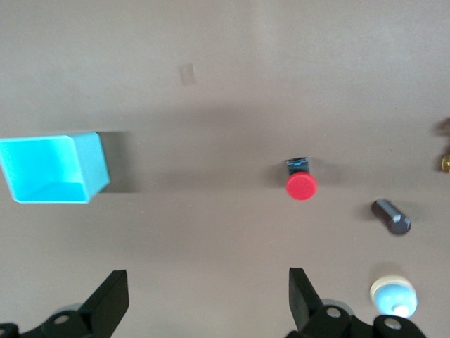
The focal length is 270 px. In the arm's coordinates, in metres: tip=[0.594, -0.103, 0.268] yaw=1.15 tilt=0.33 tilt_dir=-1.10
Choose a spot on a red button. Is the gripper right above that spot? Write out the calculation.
Red button: pixel (302, 183)
Going straight down, the gripper lands at: (258, 152)
Offset right in the image: about 0.065 m
Offset up in the image: about -0.018 m
Image right, in the arm's axes = (cos(yaw), sin(yaw)) = (cos(1.15), sin(1.15)) = (0.408, 0.913)
Image up, in the arm's axes = (-sin(yaw), cos(yaw)) = (-0.913, 0.408)
Move = offset right * image right + offset up * image up = 0.065 * (0.408, 0.913) + (-0.018) * (-0.913, 0.408) = (0.043, 0.052) m
New position = tip + move = (0.594, -0.103) + (0.043, 0.052) = (0.637, -0.051) m
Distance to move = sqrt(0.043^2 + 0.052^2) = 0.067 m
Lined up (within 0.02 m)? 0.067 >= 0.02, so no
